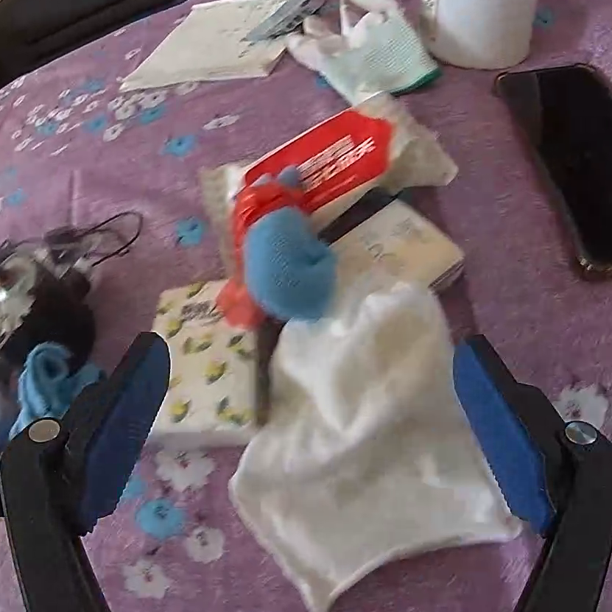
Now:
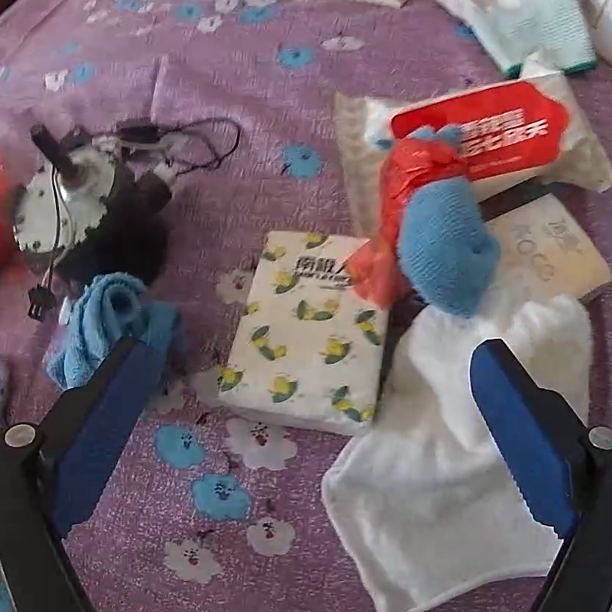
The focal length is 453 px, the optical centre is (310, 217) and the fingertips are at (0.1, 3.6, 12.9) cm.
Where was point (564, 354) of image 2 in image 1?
[409, 332]
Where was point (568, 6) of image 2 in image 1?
[401, 28]
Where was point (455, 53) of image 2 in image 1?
[312, 104]
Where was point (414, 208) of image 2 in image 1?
[250, 242]
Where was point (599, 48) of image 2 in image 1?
[442, 56]
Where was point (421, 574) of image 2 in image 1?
[334, 556]
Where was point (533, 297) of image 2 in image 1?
[377, 290]
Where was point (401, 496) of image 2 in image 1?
[298, 487]
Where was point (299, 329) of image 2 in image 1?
[187, 361]
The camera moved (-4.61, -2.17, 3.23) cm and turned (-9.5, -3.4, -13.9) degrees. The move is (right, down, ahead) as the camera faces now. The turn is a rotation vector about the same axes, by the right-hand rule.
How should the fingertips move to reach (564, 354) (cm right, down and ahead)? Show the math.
Same point in image 1: (409, 332)
Lens distortion: too large to triangulate
Depth ≈ 12.6 cm
Right of the camera ≈ 8.3 cm
Down from the camera ≈ 4.5 cm
From the fingertips = (right, down, depth) - fingertips = (8.3, 4.5, 12.6) - (0.1, 3.6, 12.9) = (8.2, 0.9, -0.3) cm
Is that point where the fingertips would close? no
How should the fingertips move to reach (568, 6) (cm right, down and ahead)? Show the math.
Same point in image 1: (401, 28)
Lens distortion: too large to triangulate
Depth ≈ 22.0 cm
Right of the camera ≈ 15.6 cm
Down from the camera ≈ -12.8 cm
From the fingertips = (right, down, depth) - fingertips = (15.6, -12.8, 22.0) - (0.1, 3.6, 12.9) = (15.5, -16.4, 9.1) cm
Is that point where the fingertips would close? no
